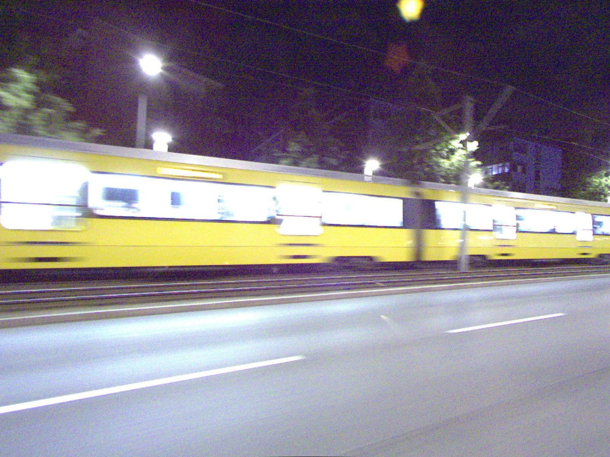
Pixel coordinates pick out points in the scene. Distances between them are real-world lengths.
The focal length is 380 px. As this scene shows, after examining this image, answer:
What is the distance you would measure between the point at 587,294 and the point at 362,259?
7.11 m

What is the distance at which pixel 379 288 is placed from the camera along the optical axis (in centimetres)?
904

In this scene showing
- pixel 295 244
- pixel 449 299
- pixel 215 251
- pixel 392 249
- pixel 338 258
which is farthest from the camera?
pixel 392 249

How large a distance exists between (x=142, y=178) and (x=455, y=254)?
1307cm

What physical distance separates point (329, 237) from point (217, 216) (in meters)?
4.11

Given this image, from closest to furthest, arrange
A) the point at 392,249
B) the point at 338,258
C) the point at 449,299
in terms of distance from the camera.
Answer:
1. the point at 449,299
2. the point at 338,258
3. the point at 392,249

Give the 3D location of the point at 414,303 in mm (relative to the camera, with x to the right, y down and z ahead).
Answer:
(2271, 1490, 7730)

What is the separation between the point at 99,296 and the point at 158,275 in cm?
528

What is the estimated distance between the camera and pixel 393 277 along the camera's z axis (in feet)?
36.4

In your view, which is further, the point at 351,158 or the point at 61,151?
the point at 351,158

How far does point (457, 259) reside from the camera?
16149mm

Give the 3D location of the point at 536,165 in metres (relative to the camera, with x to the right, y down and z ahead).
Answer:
(42.16, -11.09, 67.63)

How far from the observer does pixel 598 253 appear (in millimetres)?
22852

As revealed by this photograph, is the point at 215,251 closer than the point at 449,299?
No

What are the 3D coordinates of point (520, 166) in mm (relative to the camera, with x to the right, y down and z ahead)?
(38220, -10483, 65923)

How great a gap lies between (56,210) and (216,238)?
4.19 m

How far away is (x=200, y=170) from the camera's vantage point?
1160 centimetres

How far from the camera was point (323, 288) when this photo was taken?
31.2 feet

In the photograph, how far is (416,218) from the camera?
52.3ft

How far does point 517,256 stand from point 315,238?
499 inches

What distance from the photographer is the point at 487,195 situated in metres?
17.8

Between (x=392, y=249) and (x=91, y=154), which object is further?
(x=392, y=249)

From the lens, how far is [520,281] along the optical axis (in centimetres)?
1150
